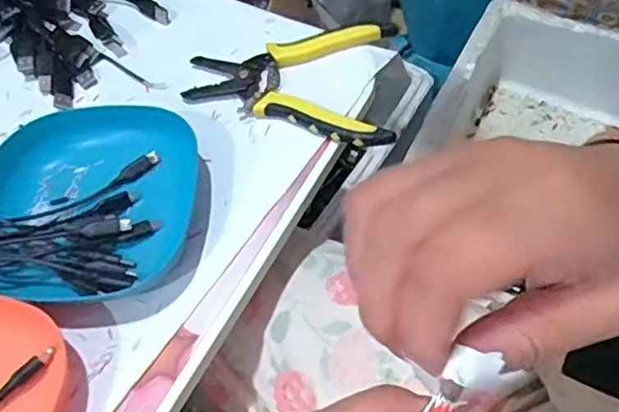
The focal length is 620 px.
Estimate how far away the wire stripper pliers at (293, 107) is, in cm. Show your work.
Edges: (181, 95), (391, 30)
True size parallel to the image plane ≈ 17.0 cm
Size in pixels = √((391 - 181)² + (95 - 30)²) = 220 px
Distance from the camera = focal length × true size / size in pixels = 620 × 17.0 / 220 = 47.9 cm
